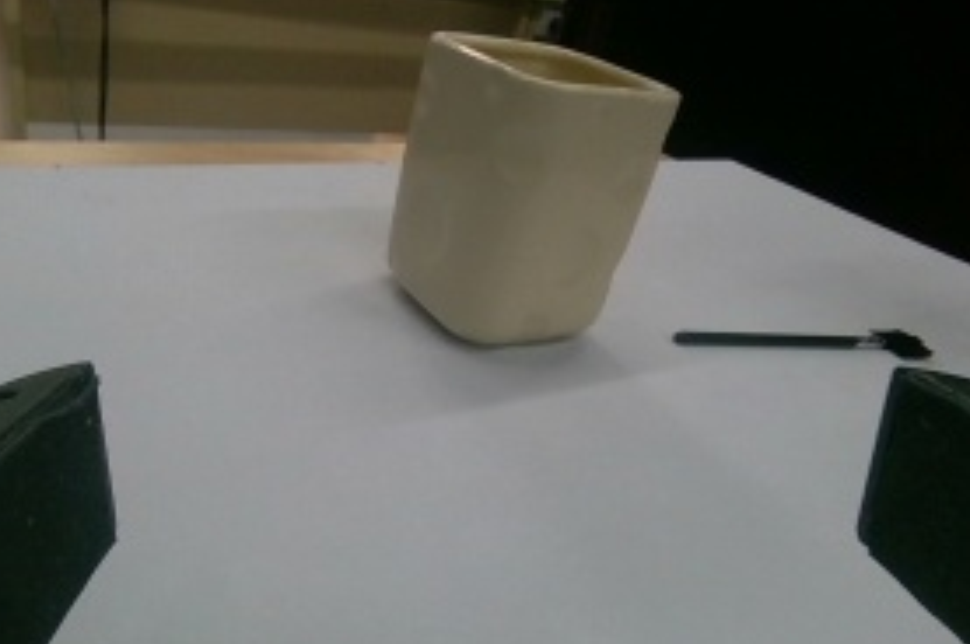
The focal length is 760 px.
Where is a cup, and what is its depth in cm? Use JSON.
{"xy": [544, 124], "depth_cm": 26.2}
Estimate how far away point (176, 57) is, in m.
1.525
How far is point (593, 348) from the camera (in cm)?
34.4
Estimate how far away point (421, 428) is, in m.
0.268
